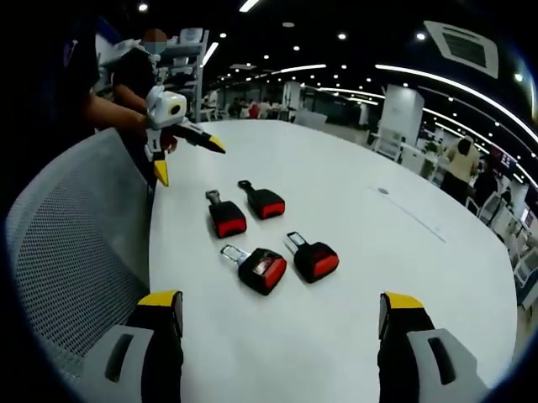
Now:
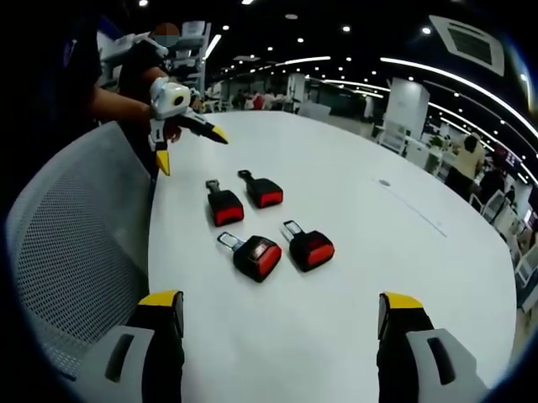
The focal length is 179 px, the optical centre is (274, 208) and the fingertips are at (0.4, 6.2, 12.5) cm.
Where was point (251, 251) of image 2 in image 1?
[256, 264]
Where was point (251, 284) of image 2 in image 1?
[257, 296]
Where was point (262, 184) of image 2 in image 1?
[263, 195]
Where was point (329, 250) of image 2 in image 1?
[334, 261]
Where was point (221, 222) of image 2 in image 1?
[223, 234]
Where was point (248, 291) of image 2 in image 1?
[253, 304]
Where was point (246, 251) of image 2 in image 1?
[251, 264]
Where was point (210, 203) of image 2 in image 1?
[211, 214]
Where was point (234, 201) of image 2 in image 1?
[236, 213]
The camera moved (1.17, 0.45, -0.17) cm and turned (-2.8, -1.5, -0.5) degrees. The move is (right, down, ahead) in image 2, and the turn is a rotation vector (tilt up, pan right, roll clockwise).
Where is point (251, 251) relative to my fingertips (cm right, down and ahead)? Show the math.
In image 1: (256, 264)
Lens distortion: small
Without the rotation = (256, 264) rotated by (2.8, 1.5, 0.5) degrees = (260, 254)
Shift in x = 260 - 251 = 9 px, too small to triangulate
Depth by eye ≈ 21.9 cm
Right of the camera ≈ -3.0 cm
Down from the camera ≈ 5.5 cm
Offset = (right, down, depth) - fingertips = (-3.0, 5.5, 21.9) - (0.4, 6.2, 12.5) = (-3.4, -0.7, 9.4) cm
Would the fingertips close on that exact spot? no
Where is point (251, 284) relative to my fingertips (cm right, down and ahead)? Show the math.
In image 1: (257, 296)
Lens distortion: small
Without the rotation = (257, 296) rotated by (2.8, 1.5, 0.5) degrees = (261, 285)
Shift in x = 261 - 251 = 10 px
Pixels from centre = 261 - 274 = -13 px
Depth = (focal length · move right - pixels from centre · move ahead) / shift = (179 · 1.17 - (-13) · (-0.17)) / 10 = (209.43 - 2.21) / 10 = 207.22 / 10 = 20.7 cm
Right of the camera ≈ -2.8 cm
Down from the camera ≈ 9.4 cm
Offset = (right, down, depth) - fingertips = (-2.8, 9.4, 20.7) - (0.4, 6.2, 12.5) = (-3.2, 3.2, 8.2) cm
Would the fingertips close on that exact spot? no
